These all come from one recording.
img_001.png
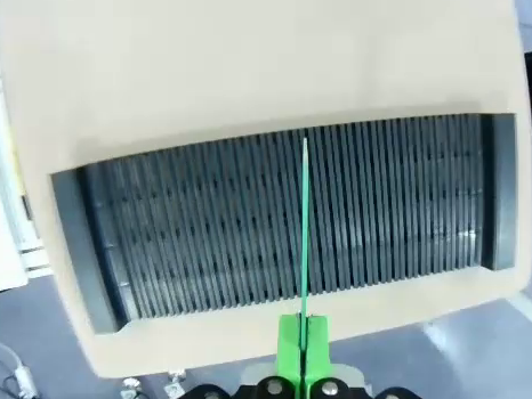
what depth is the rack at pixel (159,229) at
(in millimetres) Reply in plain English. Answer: The camera sees the rack at pixel (159,229) at a depth of 411 mm.
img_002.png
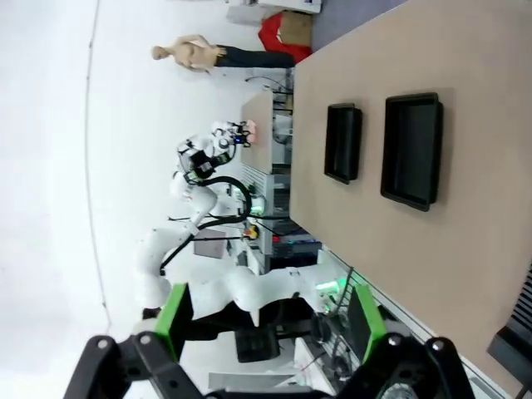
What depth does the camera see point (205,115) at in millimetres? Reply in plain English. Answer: Point (205,115) is at a depth of 3366 mm.
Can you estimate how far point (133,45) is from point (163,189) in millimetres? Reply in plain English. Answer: Point (163,189) and point (133,45) are 1782 mm apart.
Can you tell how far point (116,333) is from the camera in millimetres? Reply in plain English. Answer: By my estimate, point (116,333) is 3413 mm from the camera.
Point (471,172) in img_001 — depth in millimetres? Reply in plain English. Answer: The distance between the lens and point (471,172) in img_001 is 410 mm.
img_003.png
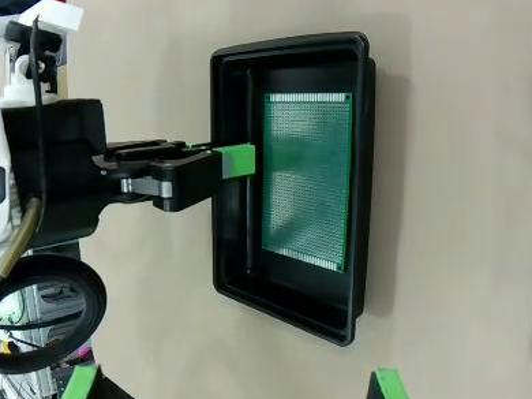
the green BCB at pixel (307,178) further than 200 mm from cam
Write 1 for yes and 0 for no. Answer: 1
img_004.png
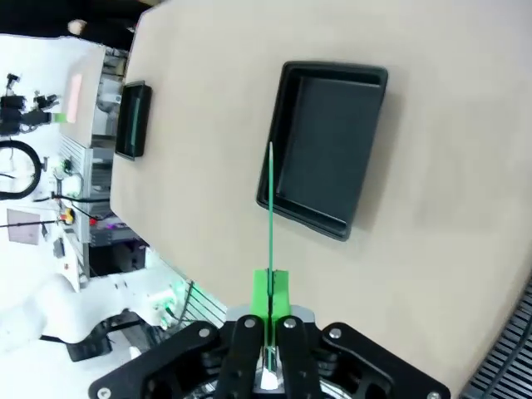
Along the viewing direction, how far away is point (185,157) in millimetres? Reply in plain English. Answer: The picture puts point (185,157) at a depth of 543 mm.
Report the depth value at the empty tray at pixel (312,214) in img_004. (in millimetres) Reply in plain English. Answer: The scene depth at the empty tray at pixel (312,214) in img_004 is 353 mm.
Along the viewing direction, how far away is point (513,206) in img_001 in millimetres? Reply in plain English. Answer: The camera's distance to point (513,206) in img_001 comes out to 397 mm.
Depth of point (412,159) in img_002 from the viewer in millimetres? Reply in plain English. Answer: Relative to the camera, point (412,159) in img_002 sits at a depth of 492 mm.
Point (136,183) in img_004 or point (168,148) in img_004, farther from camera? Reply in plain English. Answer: When point (136,183) in img_004 and point (168,148) in img_004 are compared by camera distance, the farther is point (136,183) in img_004.
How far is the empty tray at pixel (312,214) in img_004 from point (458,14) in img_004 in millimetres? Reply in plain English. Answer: From the empty tray at pixel (312,214) in img_004 to point (458,14) in img_004 it is 300 mm.
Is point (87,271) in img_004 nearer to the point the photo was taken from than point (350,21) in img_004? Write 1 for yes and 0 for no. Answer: 0
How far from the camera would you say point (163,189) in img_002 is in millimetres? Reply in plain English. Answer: Along the camera's viewing axis, point (163,189) in img_002 is 3354 mm out.
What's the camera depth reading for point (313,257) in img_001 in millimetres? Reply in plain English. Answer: The camera's distance to point (313,257) in img_001 comes out to 428 mm.
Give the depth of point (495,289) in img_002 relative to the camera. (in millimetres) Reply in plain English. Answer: Point (495,289) in img_002 has a depth from the camera of 315 mm.
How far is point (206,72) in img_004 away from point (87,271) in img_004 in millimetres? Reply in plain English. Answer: In the real scene, point (206,72) in img_004 and point (87,271) in img_004 are separated by 1992 mm, point to point.
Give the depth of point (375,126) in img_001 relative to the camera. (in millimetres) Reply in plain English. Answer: Point (375,126) in img_001 lies at roughly 399 mm from the camera.
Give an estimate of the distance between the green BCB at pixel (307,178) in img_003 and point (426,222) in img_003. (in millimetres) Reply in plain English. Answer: The Euclidean distance from the green BCB at pixel (307,178) in img_003 to point (426,222) in img_003 measures 94 mm.
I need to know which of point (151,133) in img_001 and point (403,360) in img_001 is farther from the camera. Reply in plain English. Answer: Between point (151,133) in img_001 and point (403,360) in img_001, the more distant from the lens is point (403,360) in img_001.
